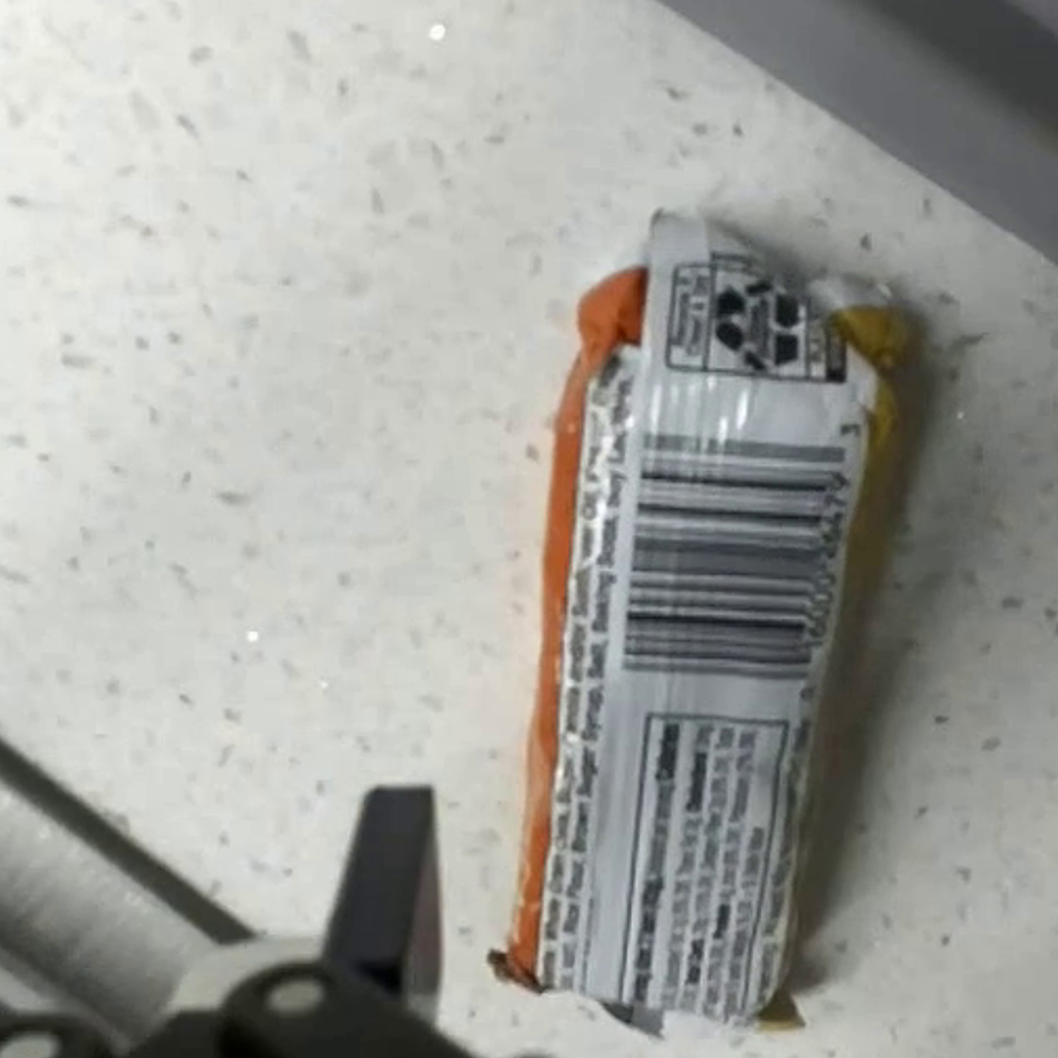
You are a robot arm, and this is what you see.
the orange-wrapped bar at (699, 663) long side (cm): 11
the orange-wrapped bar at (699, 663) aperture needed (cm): 4
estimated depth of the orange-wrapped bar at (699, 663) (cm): 20
